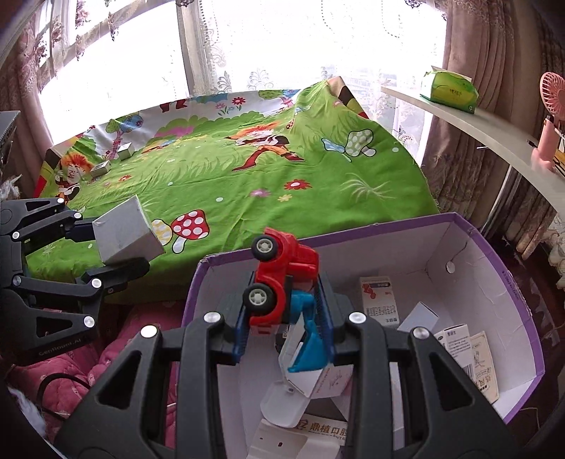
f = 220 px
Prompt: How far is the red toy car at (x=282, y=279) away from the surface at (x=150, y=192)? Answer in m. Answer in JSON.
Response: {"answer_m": 0.333}

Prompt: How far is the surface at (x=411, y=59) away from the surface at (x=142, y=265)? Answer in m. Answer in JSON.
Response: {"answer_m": 0.916}

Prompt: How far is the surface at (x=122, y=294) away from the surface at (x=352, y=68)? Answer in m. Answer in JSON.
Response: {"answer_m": 0.836}

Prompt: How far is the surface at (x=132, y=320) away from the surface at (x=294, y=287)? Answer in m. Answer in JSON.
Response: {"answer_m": 0.242}

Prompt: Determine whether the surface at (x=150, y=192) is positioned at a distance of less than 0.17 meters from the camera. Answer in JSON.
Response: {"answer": false}

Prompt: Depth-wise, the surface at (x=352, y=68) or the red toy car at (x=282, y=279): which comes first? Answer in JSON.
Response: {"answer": "red toy car at (x=282, y=279)"}

